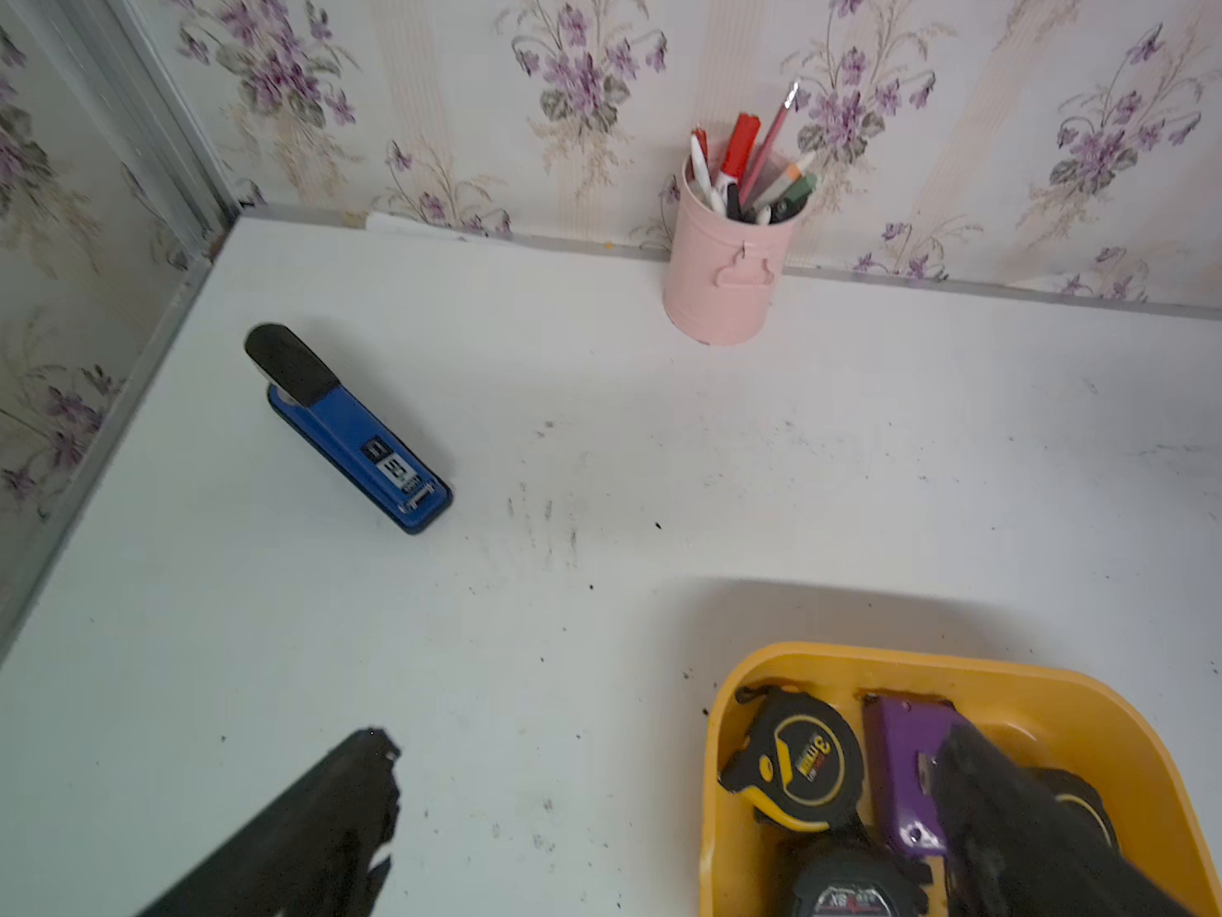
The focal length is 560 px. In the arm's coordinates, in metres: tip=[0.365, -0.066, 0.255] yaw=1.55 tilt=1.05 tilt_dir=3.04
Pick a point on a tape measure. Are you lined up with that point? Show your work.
Tape measure: at (798, 769)
Going straight down, the gripper lands at: (600, 799)
Offset right in the image ≈ 0.099 m
Offset up in the image ≈ 0.011 m
Image right, in the arm's axes = (cos(yaw), sin(yaw)) = (cos(1.55), sin(1.55)) = (0.021, 1.000)
Image up, in the arm's axes = (-sin(yaw), cos(yaw)) = (-1.000, 0.021)
Move = offset right × image right + offset up × image up = 0.099 × (0.021, 1.000) + 0.011 × (-1.000, 0.021) = (-0.009, 0.099) m
Goal = tip + move = (0.365, -0.066) + (-0.009, 0.099) = (0.356, 0.033) m
Distance to move = √((-0.009)² + 0.099²) = 0.099 m
Lined up (within 0.02 m)? 0.099 ≥ 0.02, so no
